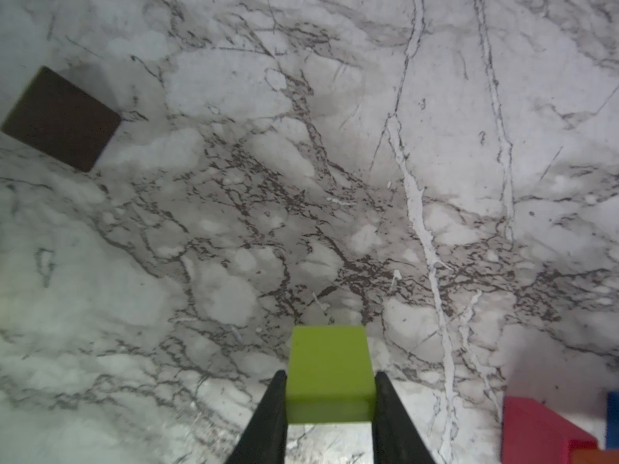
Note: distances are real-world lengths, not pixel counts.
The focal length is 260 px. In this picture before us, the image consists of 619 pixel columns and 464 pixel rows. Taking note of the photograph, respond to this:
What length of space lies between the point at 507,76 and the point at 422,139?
0.056m

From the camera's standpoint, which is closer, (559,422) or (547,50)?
(559,422)

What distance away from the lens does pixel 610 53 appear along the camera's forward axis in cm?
12.9

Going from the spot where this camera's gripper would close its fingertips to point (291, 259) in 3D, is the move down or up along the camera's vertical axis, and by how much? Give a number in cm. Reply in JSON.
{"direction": "up", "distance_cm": 4.1}

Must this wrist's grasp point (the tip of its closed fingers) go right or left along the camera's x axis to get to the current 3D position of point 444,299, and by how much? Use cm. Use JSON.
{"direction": "right", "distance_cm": 5.9}

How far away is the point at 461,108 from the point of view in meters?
0.128

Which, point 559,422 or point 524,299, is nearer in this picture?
point 559,422

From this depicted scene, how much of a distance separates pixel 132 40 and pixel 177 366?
0.146 meters

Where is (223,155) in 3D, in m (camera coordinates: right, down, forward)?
(-0.041, -0.034, 0.129)

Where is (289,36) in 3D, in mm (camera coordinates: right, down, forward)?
(-9, -91, 133)

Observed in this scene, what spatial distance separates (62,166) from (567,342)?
0.832 feet

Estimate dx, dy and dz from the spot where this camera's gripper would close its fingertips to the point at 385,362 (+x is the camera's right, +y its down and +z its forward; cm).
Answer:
(2.9, 0.5, 2.6)

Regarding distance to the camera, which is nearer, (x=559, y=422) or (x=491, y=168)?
(x=559, y=422)

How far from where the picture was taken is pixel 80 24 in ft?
0.444

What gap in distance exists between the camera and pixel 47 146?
0.119 m

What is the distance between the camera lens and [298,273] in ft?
0.404

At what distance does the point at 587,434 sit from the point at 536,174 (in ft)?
0.350

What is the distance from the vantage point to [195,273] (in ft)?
0.408

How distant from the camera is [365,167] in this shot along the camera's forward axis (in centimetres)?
12.7

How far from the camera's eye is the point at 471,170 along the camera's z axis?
0.126 metres

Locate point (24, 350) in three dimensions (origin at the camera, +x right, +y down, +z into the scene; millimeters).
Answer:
(-125, 49, 123)

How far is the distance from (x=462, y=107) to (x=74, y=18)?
0.633 feet

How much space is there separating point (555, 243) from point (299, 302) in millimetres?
131

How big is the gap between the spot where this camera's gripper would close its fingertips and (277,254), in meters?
0.057

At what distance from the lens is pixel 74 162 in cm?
12.6
